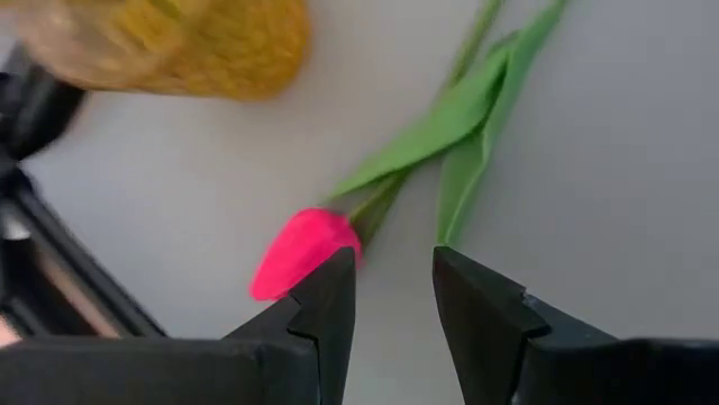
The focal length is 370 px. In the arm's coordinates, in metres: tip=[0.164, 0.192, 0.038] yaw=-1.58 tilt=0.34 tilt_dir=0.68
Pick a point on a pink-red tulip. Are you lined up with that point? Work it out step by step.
Pink-red tulip: pixel (303, 250)
Where the gripper would land: (411, 241)
Offset right in the image ≈ -0.040 m
Offset up in the image ≈ -0.001 m
Image right, in the arm's axes = (cos(yaw), sin(yaw)) = (cos(-1.58), sin(-1.58)) = (-0.009, -1.000)
Image up, in the arm's axes = (-sin(yaw), cos(yaw)) = (1.000, -0.009)
Move = offset right × image right + offset up × image up = -0.040 × (-0.009, -1.000) + (-0.001) × (1.000, -0.009) = (-0.001, 0.040) m
Goal = tip + move = (0.164, 0.192) + (-0.001, 0.040) = (0.163, 0.232) m
Length of the move = √((-0.001)² + 0.040²) = 0.040 m
Lined up (within 0.02 m)? 0.040 ≥ 0.02, so no
